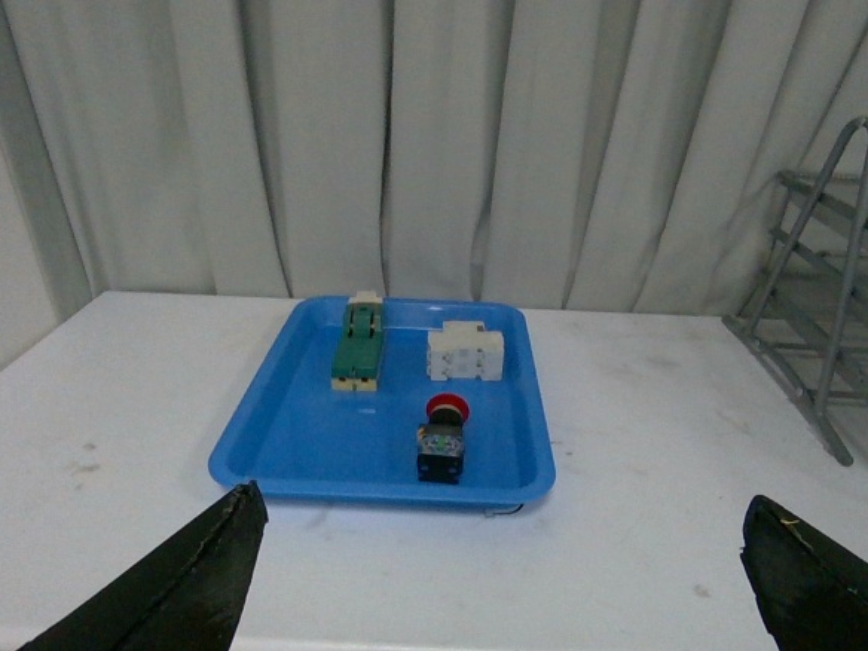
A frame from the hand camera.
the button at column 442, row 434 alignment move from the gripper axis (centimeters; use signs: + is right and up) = [-0.7, -21.6]
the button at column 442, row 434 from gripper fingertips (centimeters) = 37.6
